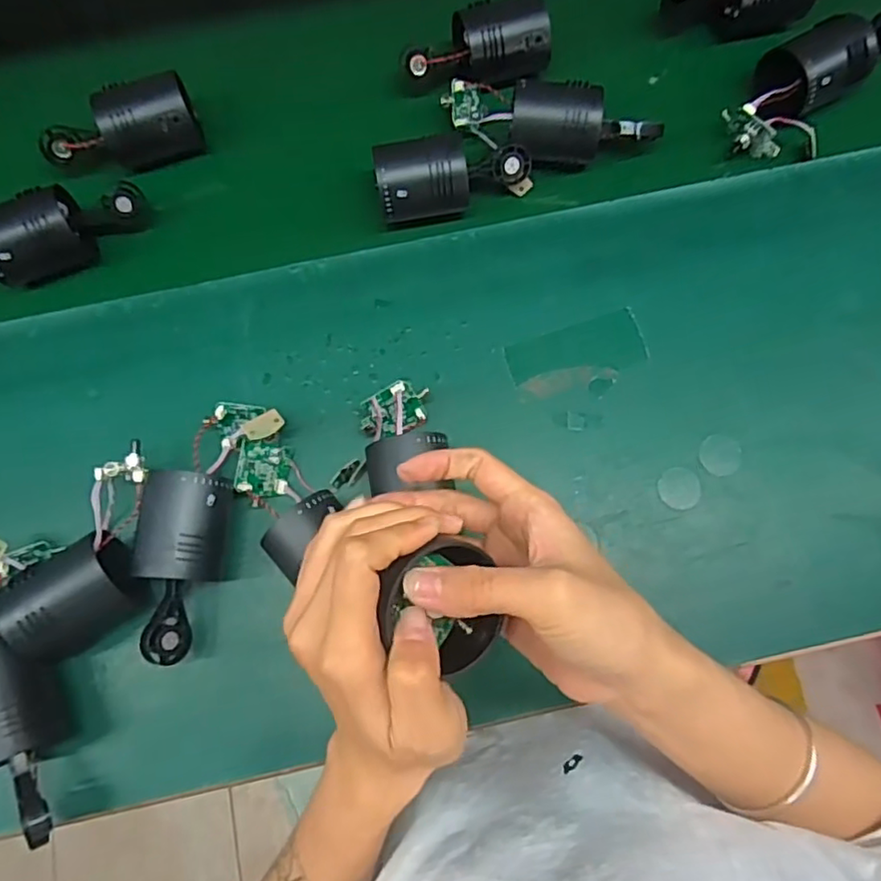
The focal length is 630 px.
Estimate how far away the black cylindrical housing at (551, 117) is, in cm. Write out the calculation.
Edges: (511, 123), (603, 123)
Real size: about 7.0 cm
Size in the image = 603 - 511 = 92 px
Depth = focal length * real size / size in the image = 630 * 7.0 / 92 = 47.9 cm
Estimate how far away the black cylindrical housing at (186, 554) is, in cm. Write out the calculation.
Edges: (192, 471), (160, 666)
Real size: about 12.4 cm
Size in the image = sqrt((192 - 160)^2 + (666 - 471)^2) = 198 px
Depth = focal length * real size / size in the image = 630 * 12.4 / 198 = 39.5 cm
